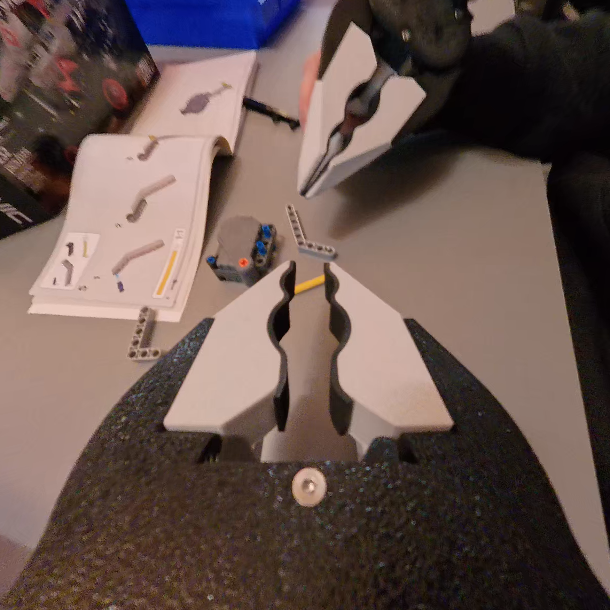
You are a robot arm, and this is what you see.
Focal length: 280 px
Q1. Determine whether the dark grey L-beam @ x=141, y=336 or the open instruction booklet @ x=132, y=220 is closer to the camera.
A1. the dark grey L-beam

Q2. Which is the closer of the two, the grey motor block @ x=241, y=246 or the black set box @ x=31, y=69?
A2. the grey motor block

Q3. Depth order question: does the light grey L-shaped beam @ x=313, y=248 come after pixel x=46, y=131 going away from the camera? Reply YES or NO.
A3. NO

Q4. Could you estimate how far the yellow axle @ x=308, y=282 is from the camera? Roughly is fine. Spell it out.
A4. two hundred three millimetres

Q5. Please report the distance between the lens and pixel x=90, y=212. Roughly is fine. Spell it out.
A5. two hundred forty-eight millimetres

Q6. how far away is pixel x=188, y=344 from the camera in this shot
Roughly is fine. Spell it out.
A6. eighty-seven millimetres

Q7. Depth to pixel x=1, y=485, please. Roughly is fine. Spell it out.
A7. one hundred seventy millimetres

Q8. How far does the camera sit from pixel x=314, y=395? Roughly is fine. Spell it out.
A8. one hundred seventy-three millimetres

